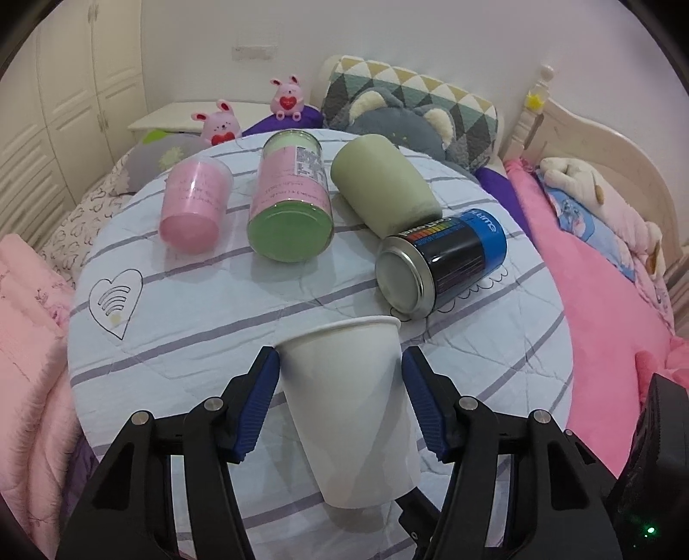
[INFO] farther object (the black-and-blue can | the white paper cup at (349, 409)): the black-and-blue can
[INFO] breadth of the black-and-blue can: 6 centimeters
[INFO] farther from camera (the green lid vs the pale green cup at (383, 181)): the pale green cup
